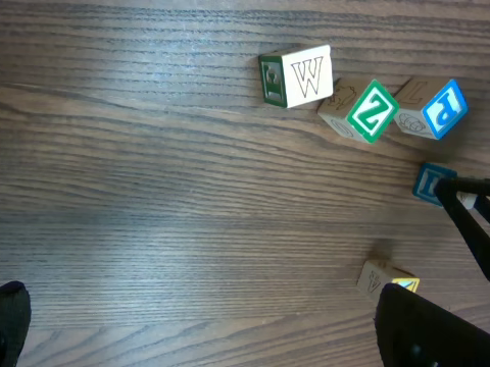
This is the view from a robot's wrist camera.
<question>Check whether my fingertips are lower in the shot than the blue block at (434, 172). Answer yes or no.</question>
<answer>yes</answer>
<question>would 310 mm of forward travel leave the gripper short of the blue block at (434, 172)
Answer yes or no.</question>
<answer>no</answer>
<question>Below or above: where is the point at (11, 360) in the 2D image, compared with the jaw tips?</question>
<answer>below</answer>
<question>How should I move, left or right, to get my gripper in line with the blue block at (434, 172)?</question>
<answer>right</answer>
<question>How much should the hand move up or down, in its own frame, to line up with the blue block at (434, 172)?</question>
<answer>down 33 mm</answer>
